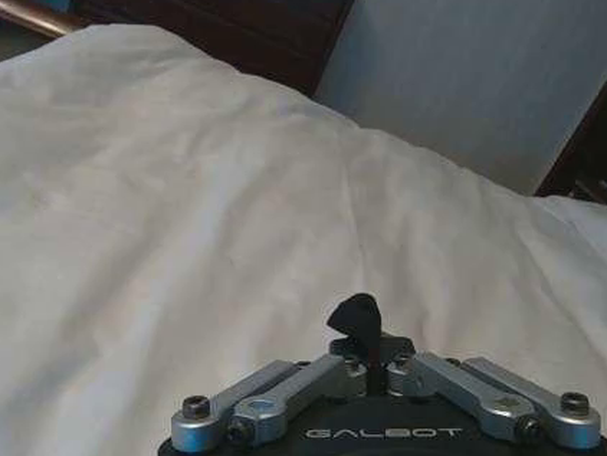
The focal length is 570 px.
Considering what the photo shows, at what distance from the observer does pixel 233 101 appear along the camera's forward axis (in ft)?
3.122

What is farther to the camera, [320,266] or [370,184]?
[370,184]

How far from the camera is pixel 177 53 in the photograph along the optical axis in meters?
1.077

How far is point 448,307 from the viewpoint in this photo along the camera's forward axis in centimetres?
64.0

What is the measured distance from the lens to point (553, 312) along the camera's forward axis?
2.444ft

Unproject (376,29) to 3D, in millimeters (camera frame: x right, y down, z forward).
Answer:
(398, -1082, 3046)

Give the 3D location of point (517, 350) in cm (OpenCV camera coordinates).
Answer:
(23.7, 13.5, 61.5)

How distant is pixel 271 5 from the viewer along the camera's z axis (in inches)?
99.56

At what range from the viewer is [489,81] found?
3.170 meters

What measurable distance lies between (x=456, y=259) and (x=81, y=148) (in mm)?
487

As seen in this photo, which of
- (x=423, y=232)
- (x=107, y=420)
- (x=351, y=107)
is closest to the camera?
(x=107, y=420)

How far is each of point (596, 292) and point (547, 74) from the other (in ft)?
8.763

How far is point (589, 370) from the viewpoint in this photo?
2.093 ft

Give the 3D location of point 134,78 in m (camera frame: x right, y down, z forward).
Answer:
(-0.264, -0.235, 0.899)

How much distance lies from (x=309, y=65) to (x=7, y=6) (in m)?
1.646

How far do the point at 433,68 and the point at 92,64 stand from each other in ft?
8.576

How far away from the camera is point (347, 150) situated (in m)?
0.997

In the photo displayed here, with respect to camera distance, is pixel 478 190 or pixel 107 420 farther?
pixel 478 190

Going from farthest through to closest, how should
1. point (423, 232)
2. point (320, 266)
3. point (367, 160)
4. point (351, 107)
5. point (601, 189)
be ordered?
point (351, 107) > point (601, 189) > point (367, 160) > point (423, 232) > point (320, 266)

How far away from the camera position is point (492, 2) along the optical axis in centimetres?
298.0

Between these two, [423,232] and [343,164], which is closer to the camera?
[423,232]

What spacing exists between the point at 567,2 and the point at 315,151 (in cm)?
275.9

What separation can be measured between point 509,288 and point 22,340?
0.603 m
